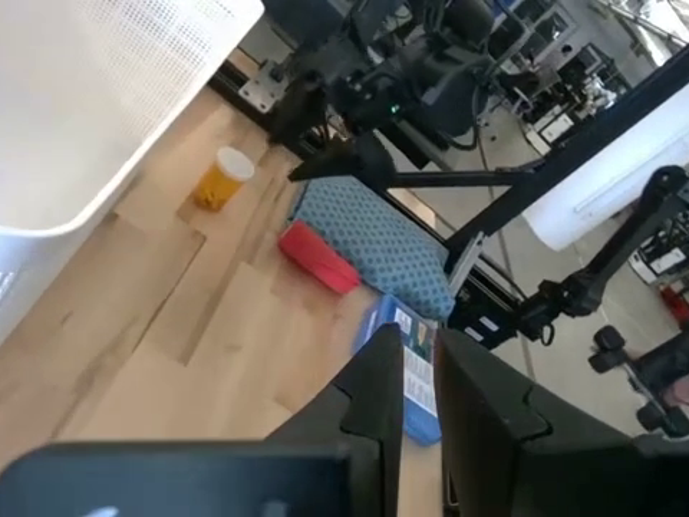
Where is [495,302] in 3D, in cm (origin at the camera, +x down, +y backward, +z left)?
(6.3, -65.8, -21.9)

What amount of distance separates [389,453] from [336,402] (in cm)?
1.1

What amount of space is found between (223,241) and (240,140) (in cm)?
16.8

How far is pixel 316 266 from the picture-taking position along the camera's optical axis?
0.507 meters

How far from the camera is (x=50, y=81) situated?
0.399 meters

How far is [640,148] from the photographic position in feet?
5.639

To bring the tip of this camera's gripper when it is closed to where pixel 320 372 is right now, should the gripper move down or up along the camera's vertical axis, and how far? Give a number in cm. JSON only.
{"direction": "down", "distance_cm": 9.0}

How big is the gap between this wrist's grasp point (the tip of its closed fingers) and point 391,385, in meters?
0.036

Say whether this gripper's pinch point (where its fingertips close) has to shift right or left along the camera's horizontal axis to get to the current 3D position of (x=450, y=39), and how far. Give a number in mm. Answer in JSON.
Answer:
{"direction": "right", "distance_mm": 83}

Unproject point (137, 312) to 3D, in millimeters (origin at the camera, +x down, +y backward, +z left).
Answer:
(42, -374, 162)

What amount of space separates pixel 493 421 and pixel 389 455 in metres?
0.016

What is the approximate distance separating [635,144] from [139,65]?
6.244ft

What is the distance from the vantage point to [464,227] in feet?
1.953

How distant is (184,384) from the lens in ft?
1.194

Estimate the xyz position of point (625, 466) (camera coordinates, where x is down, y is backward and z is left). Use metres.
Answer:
(0.017, -0.037, -0.023)

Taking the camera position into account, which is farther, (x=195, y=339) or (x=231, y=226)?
(x=231, y=226)

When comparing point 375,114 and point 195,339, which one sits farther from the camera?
point 375,114

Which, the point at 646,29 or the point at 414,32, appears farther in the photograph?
the point at 646,29

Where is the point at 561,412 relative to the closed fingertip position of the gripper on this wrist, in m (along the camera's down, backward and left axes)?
(0.002, 0.045, -0.013)

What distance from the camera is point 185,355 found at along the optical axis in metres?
0.378

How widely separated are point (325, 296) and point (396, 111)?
8.27 inches

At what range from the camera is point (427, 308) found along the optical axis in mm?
537

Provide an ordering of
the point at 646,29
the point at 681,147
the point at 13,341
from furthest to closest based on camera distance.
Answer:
1. the point at 646,29
2. the point at 681,147
3. the point at 13,341

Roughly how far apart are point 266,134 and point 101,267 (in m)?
0.310

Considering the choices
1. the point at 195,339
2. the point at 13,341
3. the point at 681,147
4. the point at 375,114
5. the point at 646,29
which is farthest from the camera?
the point at 646,29

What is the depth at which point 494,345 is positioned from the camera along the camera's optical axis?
70.3 cm

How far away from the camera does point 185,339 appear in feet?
1.267
